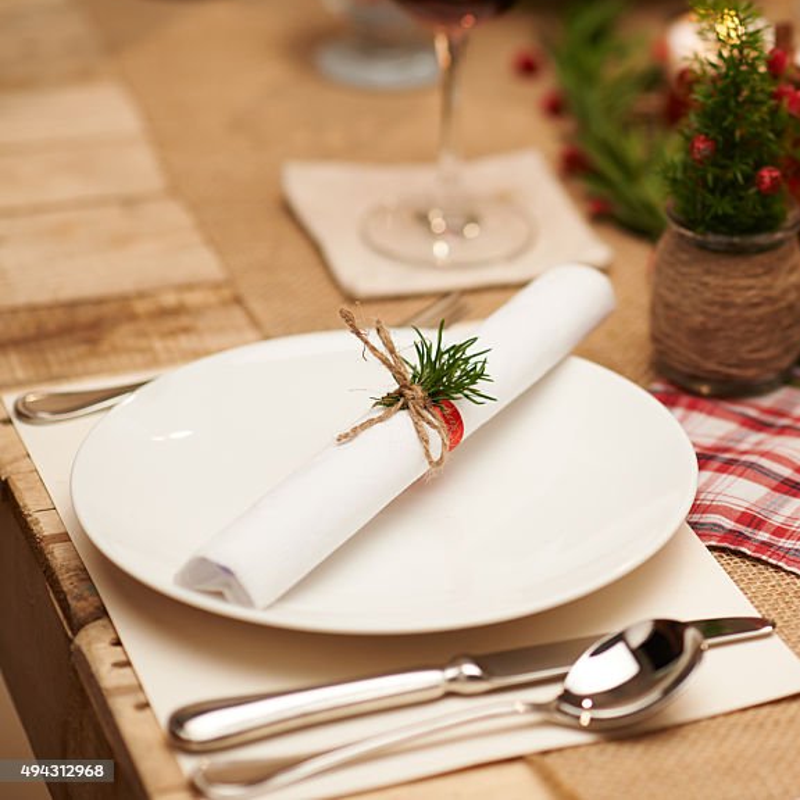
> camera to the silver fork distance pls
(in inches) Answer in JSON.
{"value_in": 45.1}
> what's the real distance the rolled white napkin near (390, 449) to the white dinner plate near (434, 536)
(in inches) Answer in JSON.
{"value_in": 1.6}
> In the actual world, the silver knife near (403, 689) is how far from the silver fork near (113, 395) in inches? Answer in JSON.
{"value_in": 10.8}
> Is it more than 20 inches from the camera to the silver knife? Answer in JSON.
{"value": true}
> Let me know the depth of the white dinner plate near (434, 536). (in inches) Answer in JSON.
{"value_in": 40.4}
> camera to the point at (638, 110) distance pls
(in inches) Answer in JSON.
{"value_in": 59.3}
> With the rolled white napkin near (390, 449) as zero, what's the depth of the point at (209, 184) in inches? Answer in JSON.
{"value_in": 15.5}
